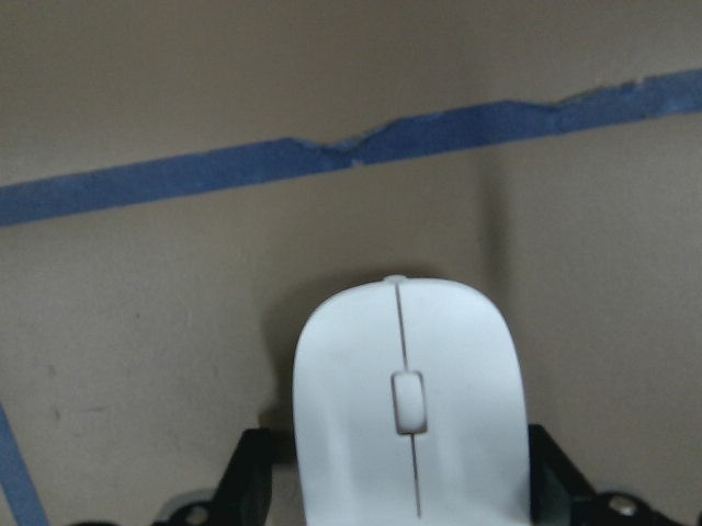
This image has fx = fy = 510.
> Please report the distance between the lens and the surface at (542, 274). No need to be exact. Say it as you would aloud.
Fourteen centimetres.
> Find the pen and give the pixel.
Pen not found.
> What's the camera's distance to the white mouse near (406, 406)? No need to be exact. Say it as you would aloud.
Twelve centimetres.
